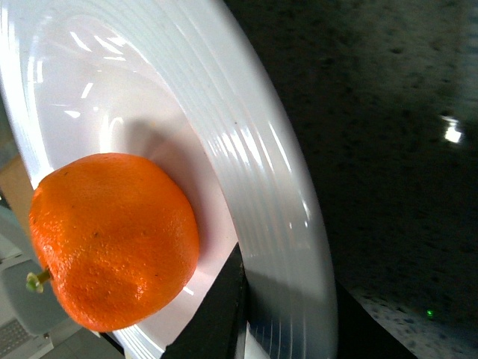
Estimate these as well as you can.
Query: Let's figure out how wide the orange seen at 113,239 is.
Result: ~6.6 cm
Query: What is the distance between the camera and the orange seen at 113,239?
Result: ~10.5 cm
